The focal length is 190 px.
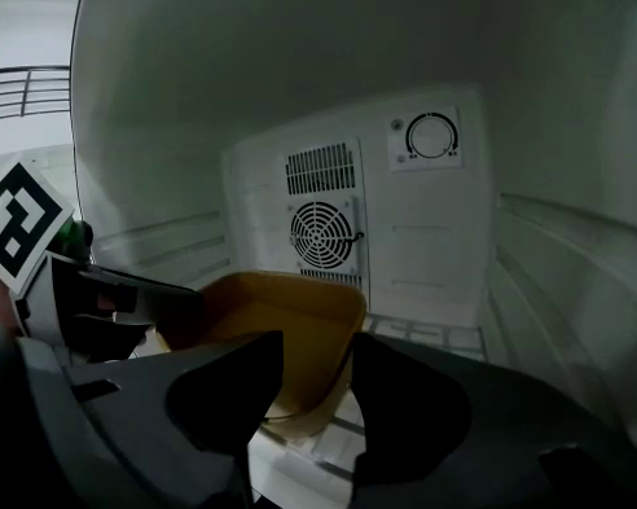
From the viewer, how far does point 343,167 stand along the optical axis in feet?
0.622

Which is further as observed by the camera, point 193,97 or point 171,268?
point 171,268

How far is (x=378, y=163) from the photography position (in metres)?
0.170

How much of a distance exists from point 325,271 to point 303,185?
106 millimetres

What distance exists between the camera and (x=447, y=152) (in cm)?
13.5

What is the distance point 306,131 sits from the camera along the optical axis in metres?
0.193

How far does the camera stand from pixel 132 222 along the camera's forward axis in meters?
0.180

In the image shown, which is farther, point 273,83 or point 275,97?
point 275,97

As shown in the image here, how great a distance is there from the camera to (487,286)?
0.468 ft

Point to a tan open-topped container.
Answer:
(280, 325)

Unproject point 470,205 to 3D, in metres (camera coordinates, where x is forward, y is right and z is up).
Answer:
(0.140, 0.130, 0.040)

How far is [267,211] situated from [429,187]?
202mm

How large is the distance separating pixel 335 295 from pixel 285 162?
0.561ft

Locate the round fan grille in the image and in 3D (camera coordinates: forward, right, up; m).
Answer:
(324, 232), at (0.213, 0.006, 0.024)

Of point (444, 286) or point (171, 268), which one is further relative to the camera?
point (171, 268)

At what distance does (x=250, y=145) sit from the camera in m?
0.237

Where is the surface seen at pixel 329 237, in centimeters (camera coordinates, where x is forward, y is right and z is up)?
(21.2, 1.2, 1.8)

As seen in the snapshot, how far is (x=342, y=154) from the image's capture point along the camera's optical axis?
0.185 metres

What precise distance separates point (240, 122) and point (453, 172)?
237 millimetres
